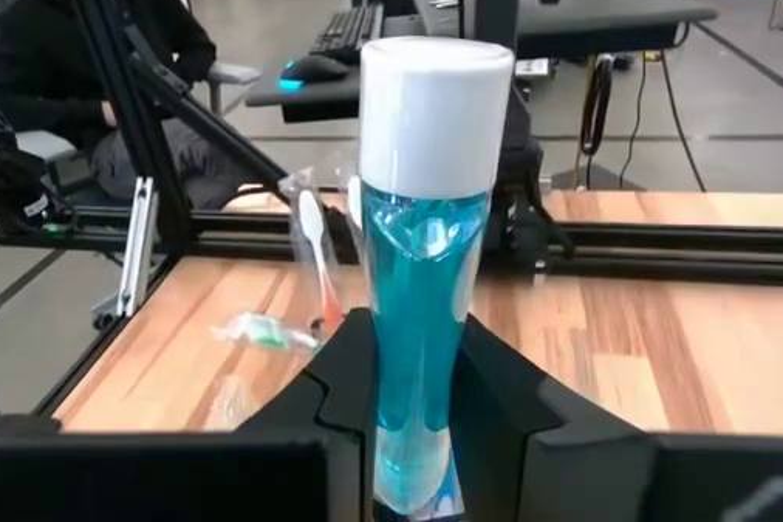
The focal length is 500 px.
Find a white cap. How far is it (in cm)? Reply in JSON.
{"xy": [435, 79], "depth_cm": 6.5}
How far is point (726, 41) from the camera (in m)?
3.832
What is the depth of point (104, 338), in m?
0.505
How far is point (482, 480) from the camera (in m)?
0.075
